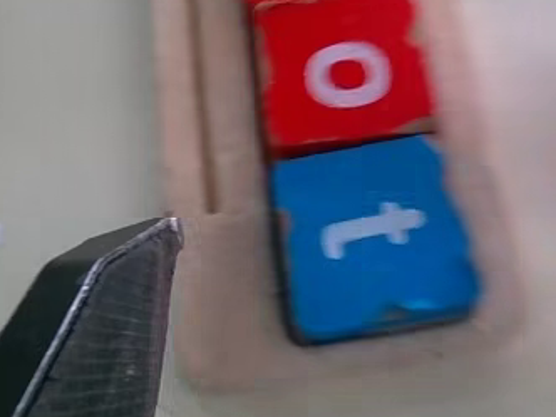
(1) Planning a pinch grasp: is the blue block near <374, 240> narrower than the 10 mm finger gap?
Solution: No.
